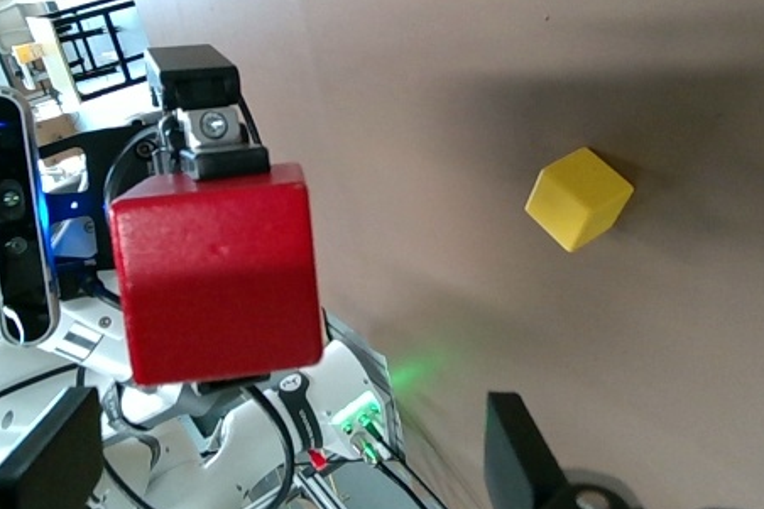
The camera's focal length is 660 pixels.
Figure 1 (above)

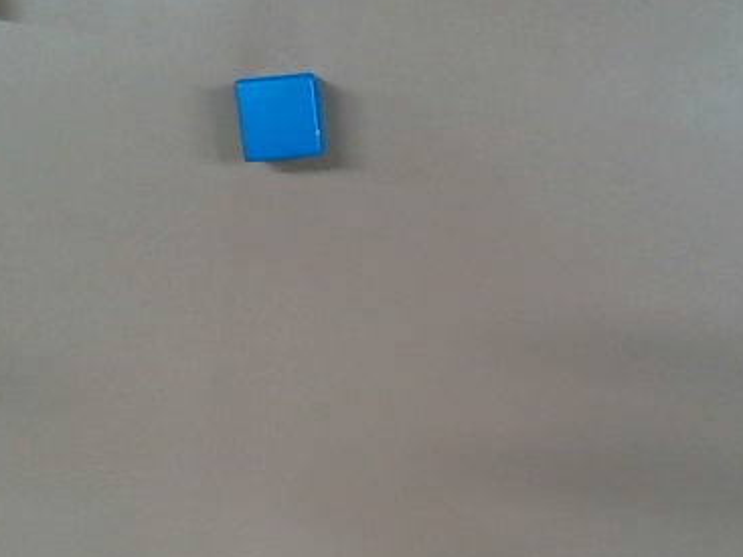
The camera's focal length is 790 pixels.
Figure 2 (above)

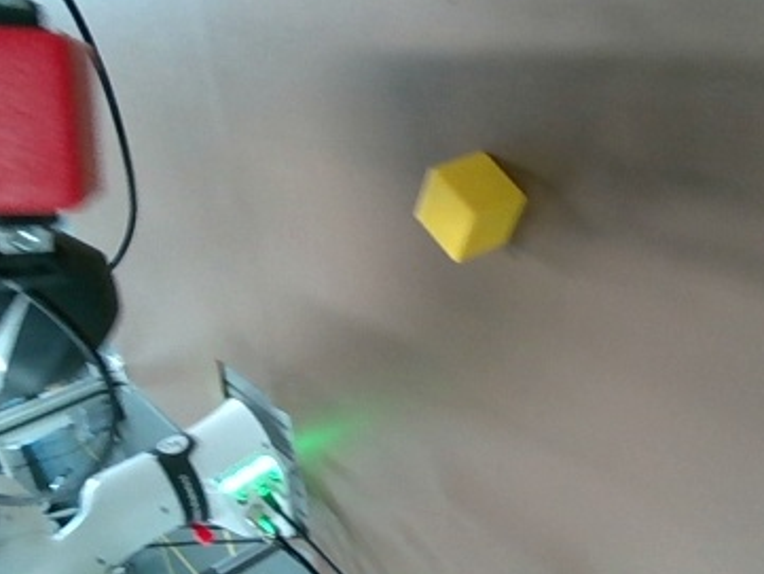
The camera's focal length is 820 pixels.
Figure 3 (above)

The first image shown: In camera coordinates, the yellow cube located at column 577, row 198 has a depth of 44.8 centimetres.
